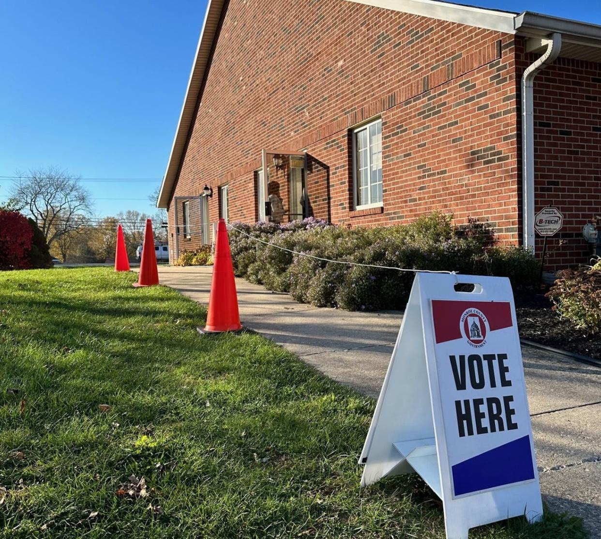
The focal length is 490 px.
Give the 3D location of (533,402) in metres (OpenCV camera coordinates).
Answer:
(1.54, 0.88, 3.22)

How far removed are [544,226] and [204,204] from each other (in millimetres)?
14280

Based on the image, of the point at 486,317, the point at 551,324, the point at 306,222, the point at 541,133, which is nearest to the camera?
the point at 486,317

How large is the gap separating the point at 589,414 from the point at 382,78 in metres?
6.94

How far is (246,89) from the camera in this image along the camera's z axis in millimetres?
14258

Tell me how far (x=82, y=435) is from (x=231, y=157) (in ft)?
45.2

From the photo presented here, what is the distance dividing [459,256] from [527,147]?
5.20 feet

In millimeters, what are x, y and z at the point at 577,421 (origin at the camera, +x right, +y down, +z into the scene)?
(1642, 901, 2895)

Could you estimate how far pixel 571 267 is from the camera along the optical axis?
21.3ft

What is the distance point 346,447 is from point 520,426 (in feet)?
2.85

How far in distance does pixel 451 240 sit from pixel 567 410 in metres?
3.58

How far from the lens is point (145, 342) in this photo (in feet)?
14.5

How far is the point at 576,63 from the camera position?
6418mm

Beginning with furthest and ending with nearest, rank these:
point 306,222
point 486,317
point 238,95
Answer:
point 238,95
point 306,222
point 486,317

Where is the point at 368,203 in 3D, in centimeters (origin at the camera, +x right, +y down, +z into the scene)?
(132, -127, 946)

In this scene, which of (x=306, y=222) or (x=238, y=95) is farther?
(x=238, y=95)

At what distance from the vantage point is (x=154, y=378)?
11.2 ft

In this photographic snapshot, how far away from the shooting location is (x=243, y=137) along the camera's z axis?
47.7ft

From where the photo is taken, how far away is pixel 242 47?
14539 mm

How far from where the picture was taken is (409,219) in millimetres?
8000

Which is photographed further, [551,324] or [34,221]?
[34,221]

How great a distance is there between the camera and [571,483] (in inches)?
88.3

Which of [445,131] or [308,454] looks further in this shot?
[445,131]
